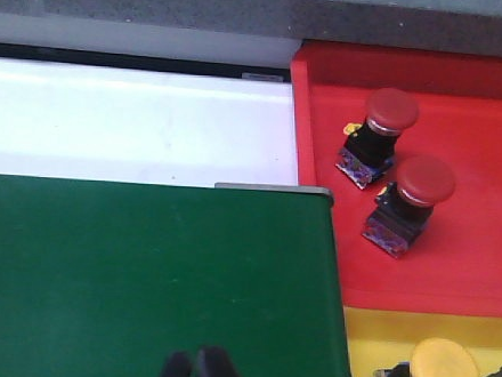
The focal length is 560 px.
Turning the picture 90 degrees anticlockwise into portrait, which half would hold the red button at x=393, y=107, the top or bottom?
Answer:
top
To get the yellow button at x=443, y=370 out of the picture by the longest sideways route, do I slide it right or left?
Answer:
left
